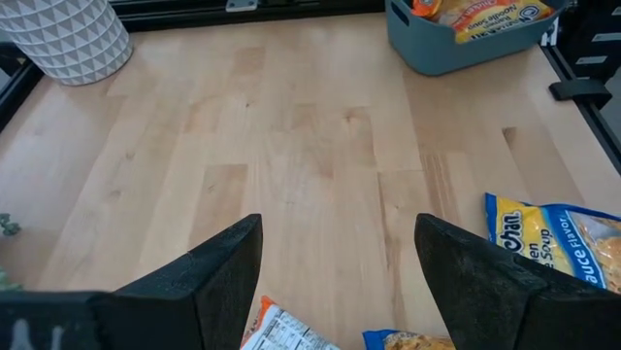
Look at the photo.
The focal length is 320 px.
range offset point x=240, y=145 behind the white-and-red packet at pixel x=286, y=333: 6in
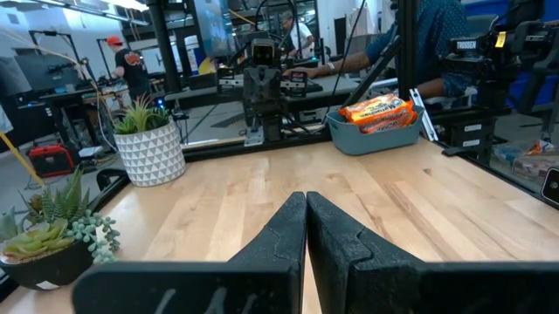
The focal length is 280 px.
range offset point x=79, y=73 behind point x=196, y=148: 126in
